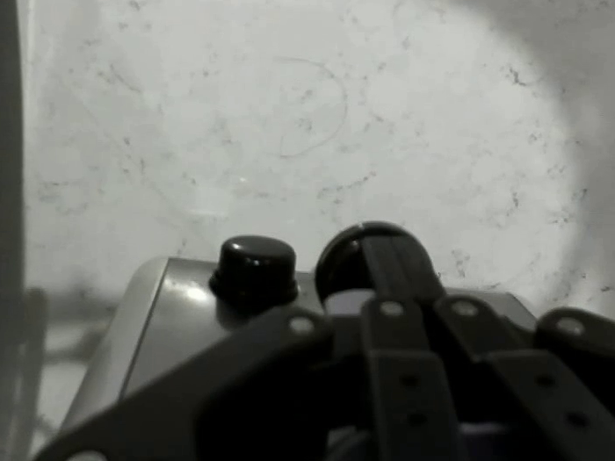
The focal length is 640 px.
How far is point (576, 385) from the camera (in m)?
0.097
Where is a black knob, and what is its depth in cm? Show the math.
Position in the image: (258, 267)
Opposite edges: (210, 279), (294, 274)
Apparent size = √((294 - 210)² + (279 - 274)²) = 84 px
Actual size ≈ 2.7 cm
Depth = focal length · actual size / apparent size = 640 · 2.7 / 84 = 20.6 cm
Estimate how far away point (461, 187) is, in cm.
25.9
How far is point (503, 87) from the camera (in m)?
0.248
